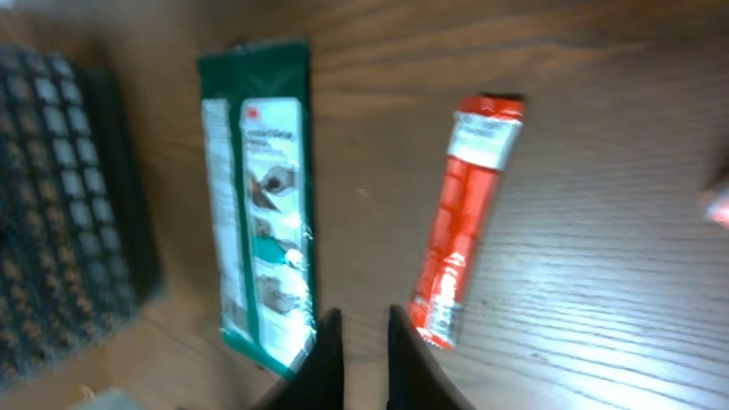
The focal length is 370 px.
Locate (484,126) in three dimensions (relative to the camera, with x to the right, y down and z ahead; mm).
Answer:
(66, -41, 196)

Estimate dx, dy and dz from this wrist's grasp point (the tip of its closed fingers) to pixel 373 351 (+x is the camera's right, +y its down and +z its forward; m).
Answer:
(0.010, 0.080, 0.193)

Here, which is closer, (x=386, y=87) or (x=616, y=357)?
(x=616, y=357)

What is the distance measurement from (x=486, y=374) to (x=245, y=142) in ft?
0.81

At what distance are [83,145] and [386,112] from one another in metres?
0.40

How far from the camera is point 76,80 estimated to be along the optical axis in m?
0.43

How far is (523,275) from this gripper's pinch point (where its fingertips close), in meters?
0.14

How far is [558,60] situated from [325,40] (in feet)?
0.49

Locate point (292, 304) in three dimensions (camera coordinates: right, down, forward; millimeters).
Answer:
(-58, 86, 313)

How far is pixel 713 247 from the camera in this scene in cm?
15.2

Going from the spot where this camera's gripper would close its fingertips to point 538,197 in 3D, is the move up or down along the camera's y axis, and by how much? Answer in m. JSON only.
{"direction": "up", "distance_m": 0.038}

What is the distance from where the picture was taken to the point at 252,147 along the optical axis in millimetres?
299

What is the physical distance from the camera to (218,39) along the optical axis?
323 millimetres

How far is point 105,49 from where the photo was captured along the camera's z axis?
46.9 centimetres

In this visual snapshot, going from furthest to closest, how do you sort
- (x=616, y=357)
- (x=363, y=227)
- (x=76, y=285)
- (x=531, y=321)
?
(x=76, y=285) > (x=363, y=227) > (x=531, y=321) > (x=616, y=357)

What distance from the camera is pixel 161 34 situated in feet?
1.24

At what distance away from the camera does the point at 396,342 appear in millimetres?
79

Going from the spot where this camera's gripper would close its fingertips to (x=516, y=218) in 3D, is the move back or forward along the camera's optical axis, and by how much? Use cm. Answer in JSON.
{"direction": "forward", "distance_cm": 10.4}

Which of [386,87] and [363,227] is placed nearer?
[386,87]

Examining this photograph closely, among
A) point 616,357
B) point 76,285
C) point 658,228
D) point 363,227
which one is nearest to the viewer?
point 658,228

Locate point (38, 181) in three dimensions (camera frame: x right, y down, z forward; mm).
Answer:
(-347, -24, 393)

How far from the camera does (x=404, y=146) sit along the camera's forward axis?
0.758 ft

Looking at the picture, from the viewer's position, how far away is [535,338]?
0.21m

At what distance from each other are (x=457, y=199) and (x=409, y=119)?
0.06 meters

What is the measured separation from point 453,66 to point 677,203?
12.1cm

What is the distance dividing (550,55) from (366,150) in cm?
12.1

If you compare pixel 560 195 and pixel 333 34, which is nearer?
pixel 560 195
